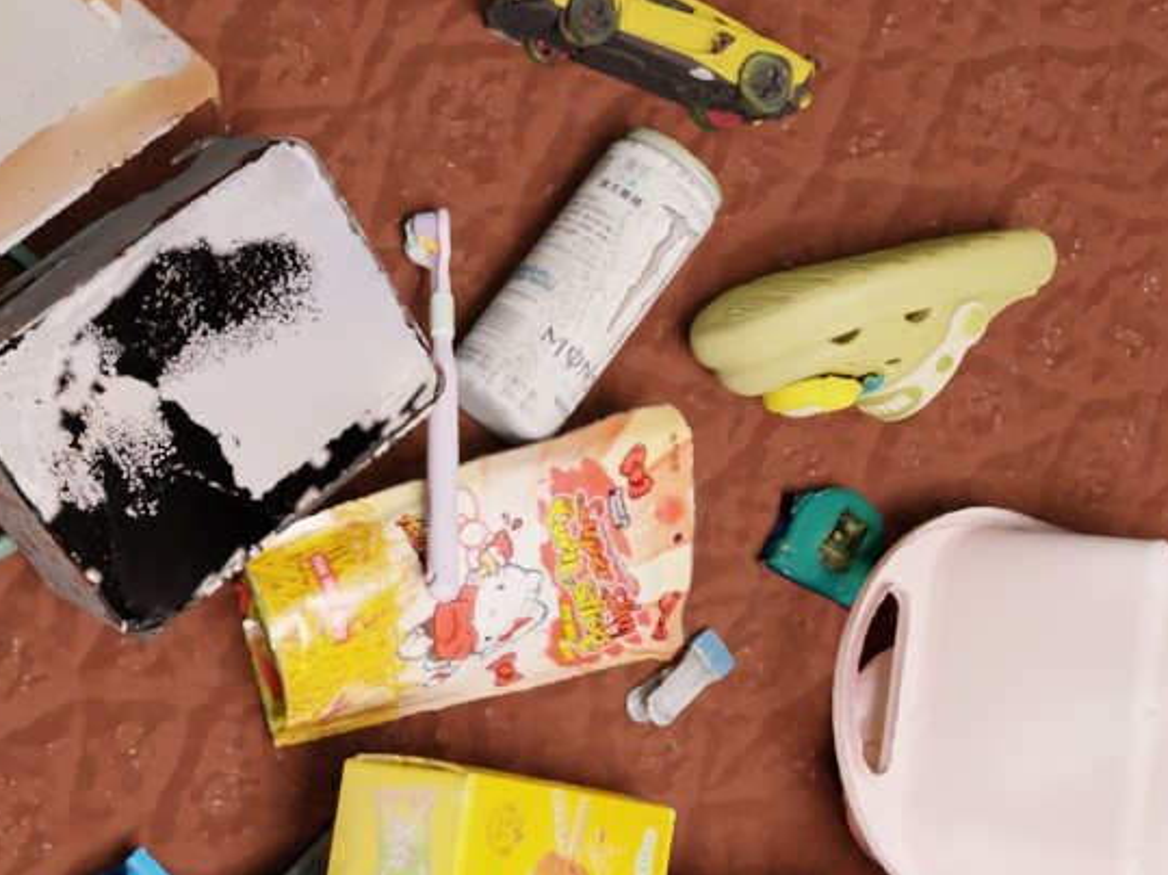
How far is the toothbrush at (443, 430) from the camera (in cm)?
84.6
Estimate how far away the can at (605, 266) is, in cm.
89.5
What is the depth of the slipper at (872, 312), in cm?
94.2
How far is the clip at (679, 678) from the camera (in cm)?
95.4
